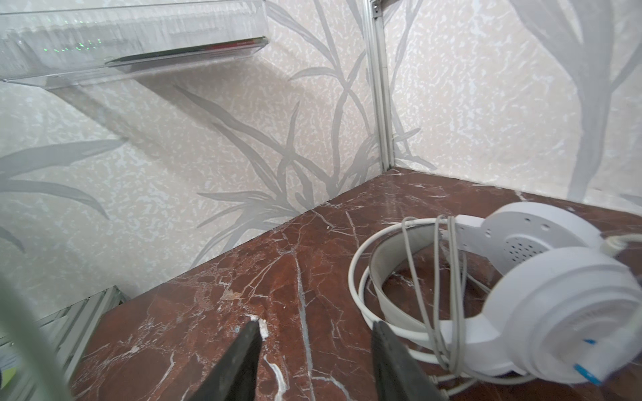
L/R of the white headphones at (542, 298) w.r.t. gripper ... Right.
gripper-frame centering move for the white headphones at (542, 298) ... Right: 14.8 cm, down: 2.8 cm.
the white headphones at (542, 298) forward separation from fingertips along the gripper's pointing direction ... 3.9 cm.
